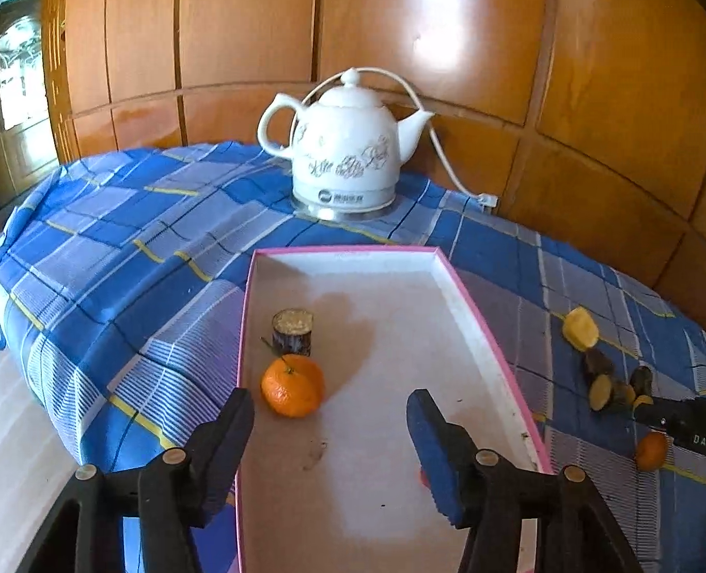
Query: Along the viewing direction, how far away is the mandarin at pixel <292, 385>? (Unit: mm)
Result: 181
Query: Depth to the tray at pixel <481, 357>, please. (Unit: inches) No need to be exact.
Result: 9
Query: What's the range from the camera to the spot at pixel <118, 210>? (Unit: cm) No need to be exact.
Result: 42
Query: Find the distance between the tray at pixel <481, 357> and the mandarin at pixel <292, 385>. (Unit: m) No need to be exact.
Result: 0.15
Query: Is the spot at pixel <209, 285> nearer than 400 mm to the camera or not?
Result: yes
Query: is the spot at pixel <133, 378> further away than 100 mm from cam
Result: yes
